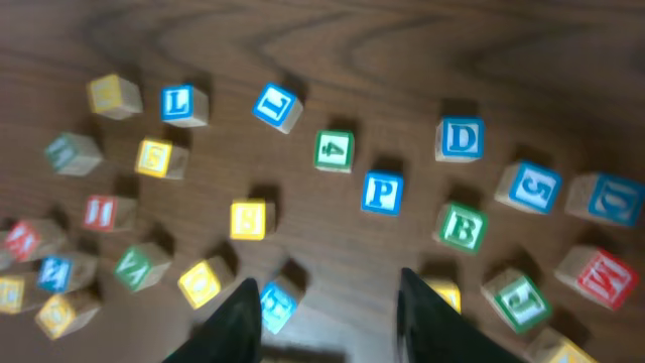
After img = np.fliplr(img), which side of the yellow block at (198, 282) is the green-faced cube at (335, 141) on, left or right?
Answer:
Left
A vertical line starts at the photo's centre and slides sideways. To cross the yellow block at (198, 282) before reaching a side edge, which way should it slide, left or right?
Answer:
Left
